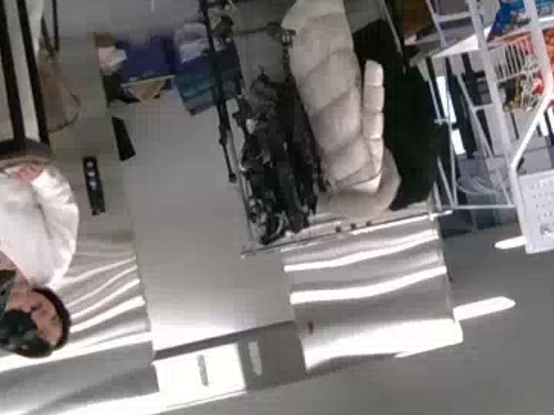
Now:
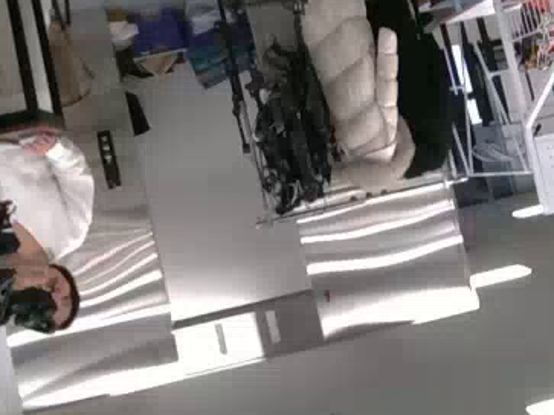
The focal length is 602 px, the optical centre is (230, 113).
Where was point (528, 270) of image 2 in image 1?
[512, 303]
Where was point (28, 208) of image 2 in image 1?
[12, 236]
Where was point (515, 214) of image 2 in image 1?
[497, 245]
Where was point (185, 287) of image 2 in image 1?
[167, 315]
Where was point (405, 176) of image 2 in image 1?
[390, 208]
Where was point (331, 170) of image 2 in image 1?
[317, 200]
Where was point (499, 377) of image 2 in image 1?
[483, 412]
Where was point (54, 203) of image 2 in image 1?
[38, 232]
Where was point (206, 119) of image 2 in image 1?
[192, 146]
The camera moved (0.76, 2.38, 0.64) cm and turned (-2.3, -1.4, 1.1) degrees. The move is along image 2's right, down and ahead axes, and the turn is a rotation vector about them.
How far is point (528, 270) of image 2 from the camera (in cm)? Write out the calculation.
In image 1: (512, 303)
Lens distortion: small
With the camera's turn undone = (512, 303) rotated by (2.3, 1.4, -1.1) degrees = (530, 273)
Parallax in y = 273 - 270 = 3 px, too small to triangulate
Depth: about 519.1 cm
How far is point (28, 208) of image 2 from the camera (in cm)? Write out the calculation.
In image 1: (12, 236)
Lens distortion: small
With the camera's turn undone = (12, 236) rotated by (2.3, 1.4, -1.1) degrees = (32, 214)
Parallax in y = 214 - 208 = 6 px, too small to triangulate
Depth: about 207.8 cm
